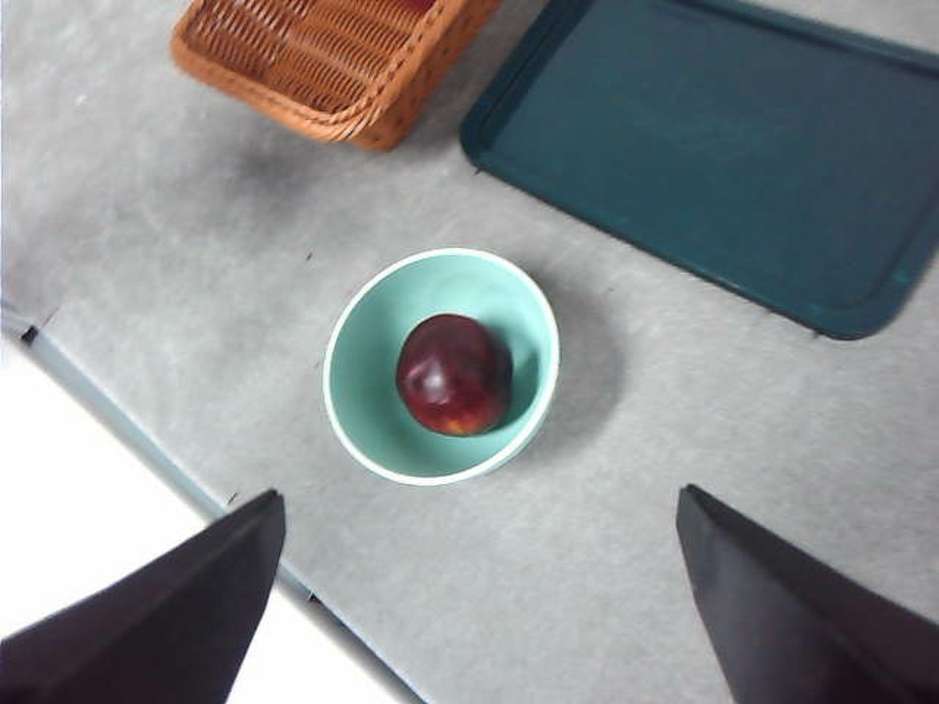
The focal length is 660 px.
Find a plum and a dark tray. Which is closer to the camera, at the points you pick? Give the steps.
Plum: pixel (455, 365), depth ≈ 31.7 cm
Dark tray: pixel (751, 143), depth ≈ 36.1 cm
Depths: 31.7 < 36.1
Answer: plum
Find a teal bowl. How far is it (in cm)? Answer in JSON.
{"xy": [467, 282], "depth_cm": 35.1}
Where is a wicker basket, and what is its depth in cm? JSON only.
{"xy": [341, 69], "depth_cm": 47.0}
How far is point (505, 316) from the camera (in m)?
0.356
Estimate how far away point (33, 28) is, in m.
0.625
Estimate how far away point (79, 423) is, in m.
0.445
